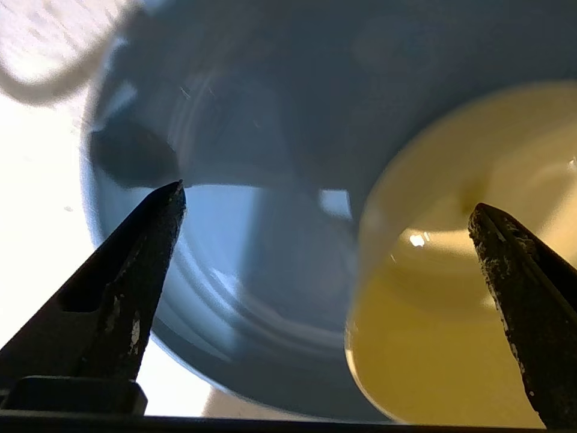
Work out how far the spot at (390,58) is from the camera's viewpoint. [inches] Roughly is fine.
5 inches.
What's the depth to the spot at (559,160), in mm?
136 millimetres.
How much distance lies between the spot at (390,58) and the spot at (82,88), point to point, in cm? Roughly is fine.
9 centimetres.
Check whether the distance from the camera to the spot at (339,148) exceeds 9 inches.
Nope.
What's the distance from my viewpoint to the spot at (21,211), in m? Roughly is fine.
0.15 metres.
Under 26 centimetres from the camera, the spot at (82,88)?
Yep.
